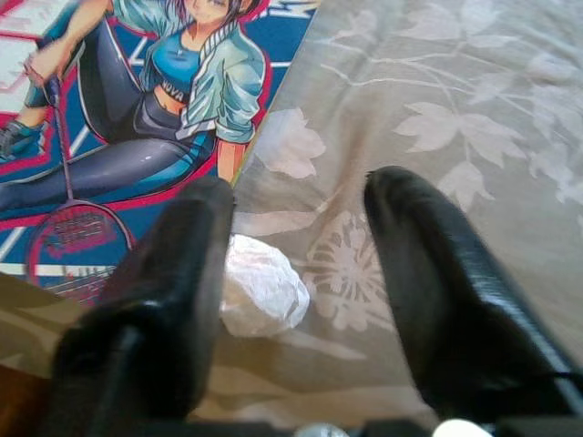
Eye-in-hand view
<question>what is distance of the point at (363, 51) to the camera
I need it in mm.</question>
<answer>215</answer>
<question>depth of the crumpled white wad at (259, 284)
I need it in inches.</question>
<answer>5.7</answer>
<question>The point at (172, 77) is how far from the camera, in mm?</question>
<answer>177</answer>
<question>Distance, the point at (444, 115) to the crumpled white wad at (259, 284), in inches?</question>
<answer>5.8</answer>
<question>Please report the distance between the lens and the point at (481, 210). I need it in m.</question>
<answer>0.192</answer>
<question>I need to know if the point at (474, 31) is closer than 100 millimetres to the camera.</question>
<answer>No</answer>
